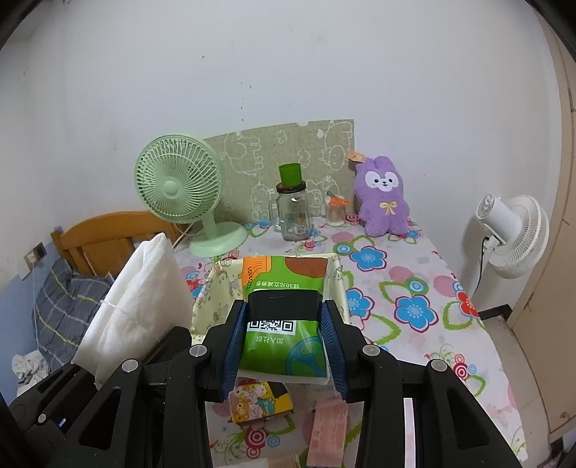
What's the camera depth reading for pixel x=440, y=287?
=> 36.0 cm
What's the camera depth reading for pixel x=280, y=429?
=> 20.0 cm
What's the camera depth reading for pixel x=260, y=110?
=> 56.5 cm
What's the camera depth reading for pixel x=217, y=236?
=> 61.8 cm
